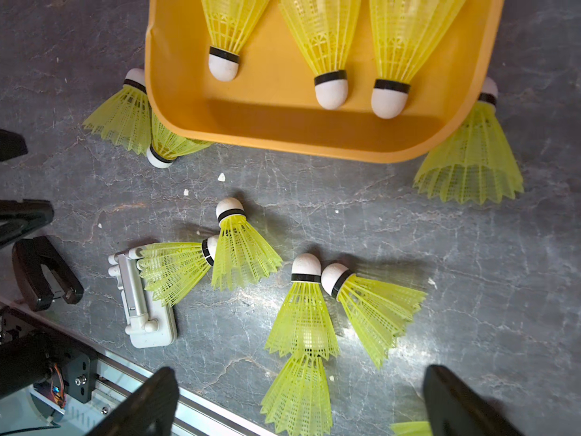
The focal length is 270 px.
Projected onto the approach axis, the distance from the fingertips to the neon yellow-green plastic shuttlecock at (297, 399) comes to 7.7 centimeters.
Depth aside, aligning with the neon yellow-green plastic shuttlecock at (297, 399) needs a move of 0.2 centimeters to the left and 12.6 centimeters down.
